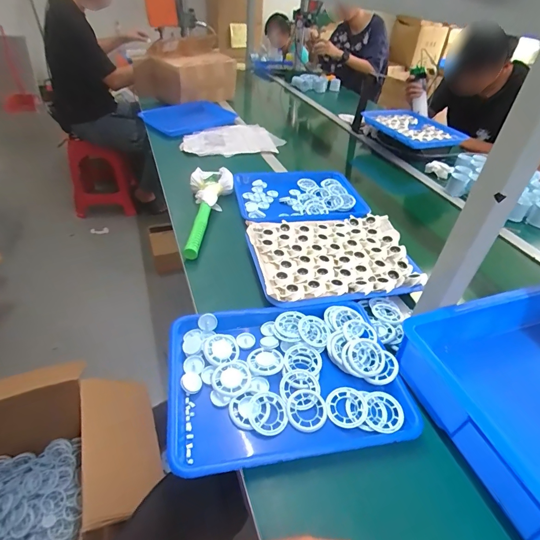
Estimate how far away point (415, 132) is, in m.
1.27
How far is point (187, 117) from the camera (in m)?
1.36
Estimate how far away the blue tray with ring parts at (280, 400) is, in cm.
53.0
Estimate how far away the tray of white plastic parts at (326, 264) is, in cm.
73.9
